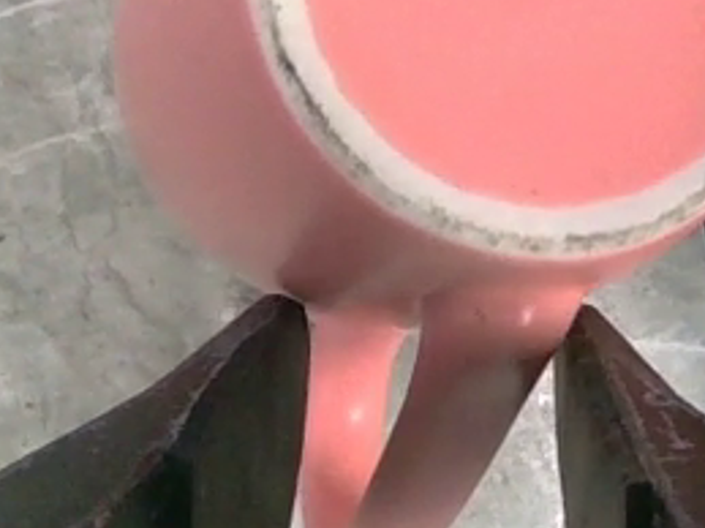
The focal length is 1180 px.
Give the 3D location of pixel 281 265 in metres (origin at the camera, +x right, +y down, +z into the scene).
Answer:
(-0.007, 0.000, 0.132)

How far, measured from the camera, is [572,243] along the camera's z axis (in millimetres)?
104

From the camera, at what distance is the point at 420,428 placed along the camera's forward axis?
0.138 m

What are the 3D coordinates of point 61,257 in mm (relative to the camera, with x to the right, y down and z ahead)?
(-48, -1, 201)

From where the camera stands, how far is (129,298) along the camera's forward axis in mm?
204

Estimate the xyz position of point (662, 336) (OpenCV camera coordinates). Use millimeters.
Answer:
(60, 14, 221)

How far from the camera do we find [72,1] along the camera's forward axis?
0.654 ft

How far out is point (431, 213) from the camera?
10.3 centimetres

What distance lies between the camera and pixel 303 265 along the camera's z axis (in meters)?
0.128

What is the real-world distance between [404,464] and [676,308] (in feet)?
0.317

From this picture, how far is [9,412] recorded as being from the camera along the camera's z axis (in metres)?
0.201

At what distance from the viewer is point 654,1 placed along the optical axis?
10.4 centimetres

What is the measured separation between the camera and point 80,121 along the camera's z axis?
0.201m

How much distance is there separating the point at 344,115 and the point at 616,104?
0.025m

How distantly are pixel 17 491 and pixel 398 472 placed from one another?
0.064m

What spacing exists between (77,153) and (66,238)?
0.046ft

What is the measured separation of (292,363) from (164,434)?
0.142ft
